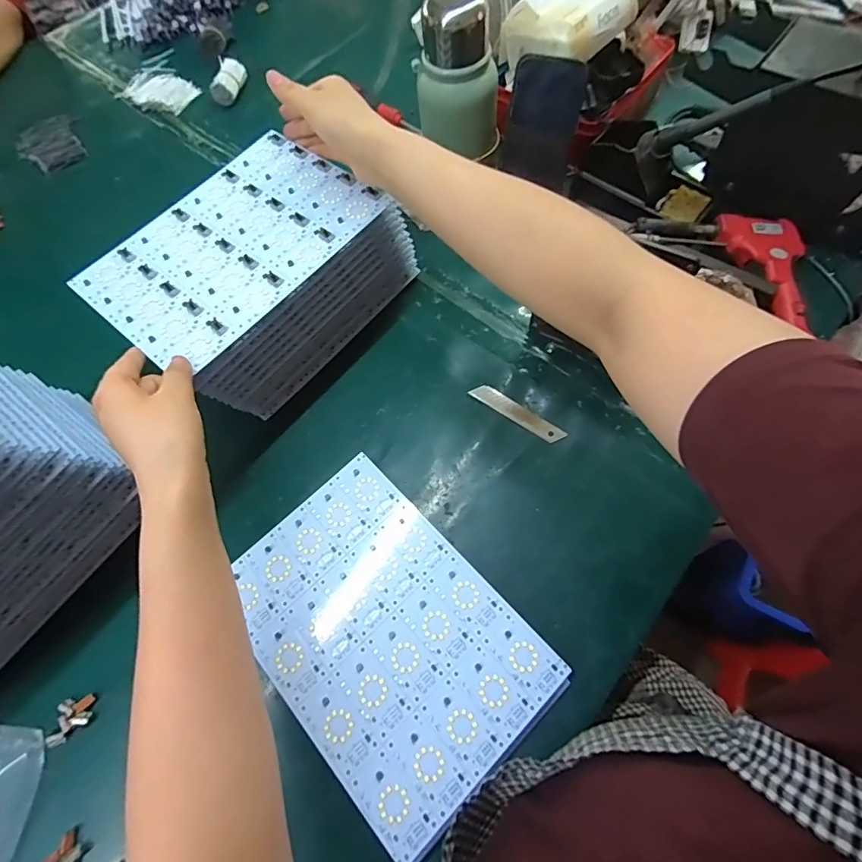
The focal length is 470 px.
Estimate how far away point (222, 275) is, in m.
0.396
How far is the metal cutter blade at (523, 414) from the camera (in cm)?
46.1
